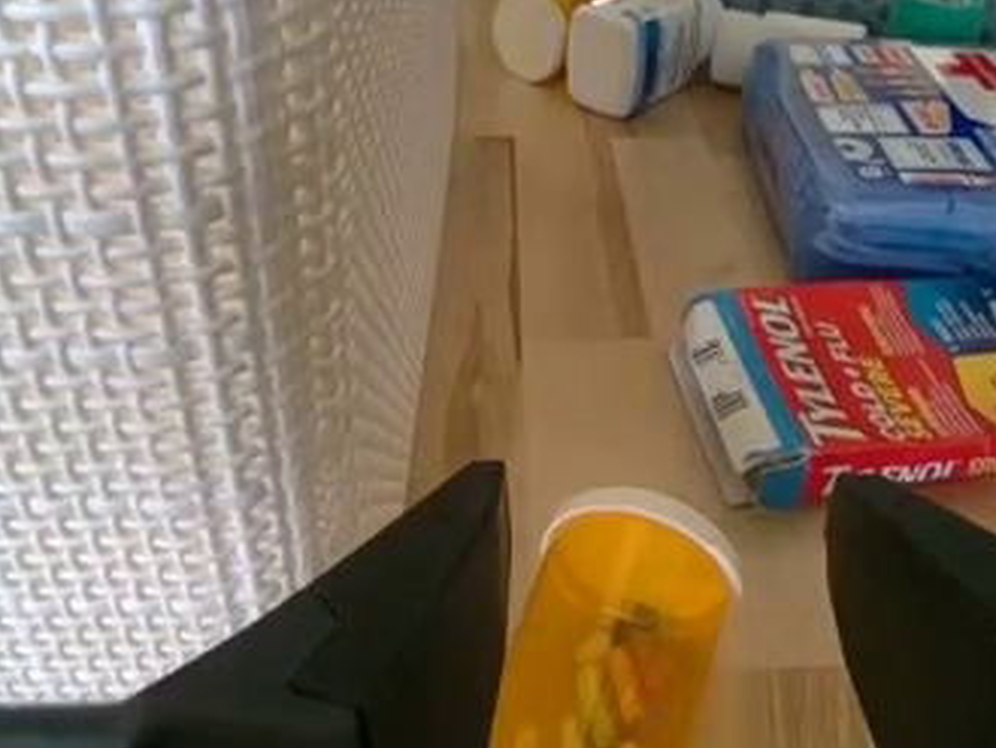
(1) Calculate the tool-frame translation, excluding approach, that aligns the gripper with the orange vial at (585, 670).
Solution: Just 0.9 cm to the left and 8.7 cm down.
(2) Is the gripper going to be short of the orange vial at (585, 670) even after moving 6 cm in the direction it points?
Solution: yes
